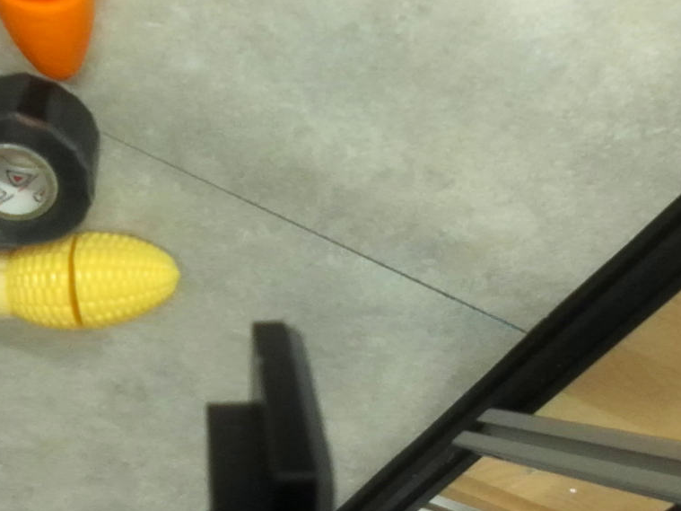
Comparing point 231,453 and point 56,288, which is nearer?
point 231,453

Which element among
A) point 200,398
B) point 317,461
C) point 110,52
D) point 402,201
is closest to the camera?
point 317,461

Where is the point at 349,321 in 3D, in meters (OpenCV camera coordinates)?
(0.003, 0.029, 0.419)

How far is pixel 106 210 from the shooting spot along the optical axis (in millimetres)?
373

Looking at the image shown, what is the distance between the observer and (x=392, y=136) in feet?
1.191

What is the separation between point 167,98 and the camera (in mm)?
345

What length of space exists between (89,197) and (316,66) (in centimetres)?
9.1

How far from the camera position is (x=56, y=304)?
355 mm

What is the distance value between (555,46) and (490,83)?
24 mm

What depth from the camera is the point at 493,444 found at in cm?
41.5

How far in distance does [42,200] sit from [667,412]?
0.297m

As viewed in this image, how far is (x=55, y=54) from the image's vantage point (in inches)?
12.03

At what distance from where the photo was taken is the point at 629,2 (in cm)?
33.9

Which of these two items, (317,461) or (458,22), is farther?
(458,22)

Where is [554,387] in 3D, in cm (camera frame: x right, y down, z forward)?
(9.0, 5.7, 42.6)

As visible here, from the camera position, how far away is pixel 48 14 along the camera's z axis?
11.46 inches

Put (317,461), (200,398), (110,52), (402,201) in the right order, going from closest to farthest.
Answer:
(317,461)
(110,52)
(402,201)
(200,398)

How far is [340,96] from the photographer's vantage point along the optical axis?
1.151ft

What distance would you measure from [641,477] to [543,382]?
0.090 metres

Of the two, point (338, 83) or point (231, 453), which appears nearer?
point (231, 453)

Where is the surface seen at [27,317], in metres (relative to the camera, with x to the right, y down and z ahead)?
(-0.121, 0.024, 0.362)

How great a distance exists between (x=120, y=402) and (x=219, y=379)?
50 mm

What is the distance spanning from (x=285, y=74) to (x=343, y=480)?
0.230m
